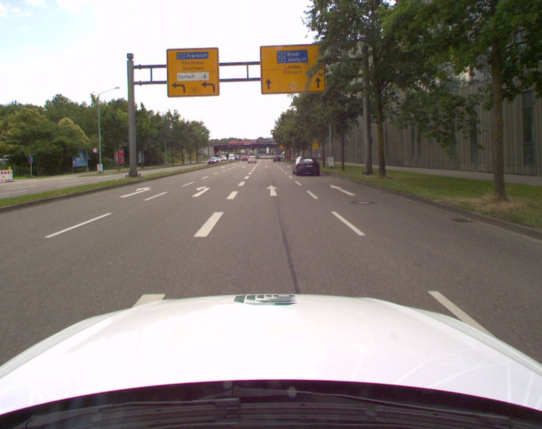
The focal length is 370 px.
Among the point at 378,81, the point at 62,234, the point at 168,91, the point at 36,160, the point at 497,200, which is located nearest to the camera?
the point at 62,234

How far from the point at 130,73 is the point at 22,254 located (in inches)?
745

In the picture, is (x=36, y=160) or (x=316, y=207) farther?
(x=36, y=160)

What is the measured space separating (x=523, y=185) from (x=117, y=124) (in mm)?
45028

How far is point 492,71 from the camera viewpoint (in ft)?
31.9

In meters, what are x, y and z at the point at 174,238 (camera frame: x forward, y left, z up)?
(6.95, 1.78, -0.42)

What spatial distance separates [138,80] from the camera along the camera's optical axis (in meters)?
21.7

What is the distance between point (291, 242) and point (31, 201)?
9.27 meters

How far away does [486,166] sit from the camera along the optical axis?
22340mm

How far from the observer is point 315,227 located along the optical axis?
8.08 metres

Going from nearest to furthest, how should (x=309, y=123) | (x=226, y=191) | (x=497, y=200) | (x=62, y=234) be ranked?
(x=62, y=234) → (x=497, y=200) → (x=226, y=191) → (x=309, y=123)

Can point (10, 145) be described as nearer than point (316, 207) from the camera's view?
No

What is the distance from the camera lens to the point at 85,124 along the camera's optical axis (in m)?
69.0

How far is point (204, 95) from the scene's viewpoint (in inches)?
867

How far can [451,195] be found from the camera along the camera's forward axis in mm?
11739

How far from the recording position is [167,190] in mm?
16742

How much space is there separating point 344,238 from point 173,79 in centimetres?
1870

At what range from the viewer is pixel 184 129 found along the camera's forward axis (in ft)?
251

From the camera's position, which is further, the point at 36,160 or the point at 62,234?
the point at 36,160

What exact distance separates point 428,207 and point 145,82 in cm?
1807

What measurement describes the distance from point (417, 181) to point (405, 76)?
5029 mm

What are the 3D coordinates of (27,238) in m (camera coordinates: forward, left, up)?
(7.08, 4.61, -0.43)

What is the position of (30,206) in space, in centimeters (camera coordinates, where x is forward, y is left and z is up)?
(1132, 740, 24)
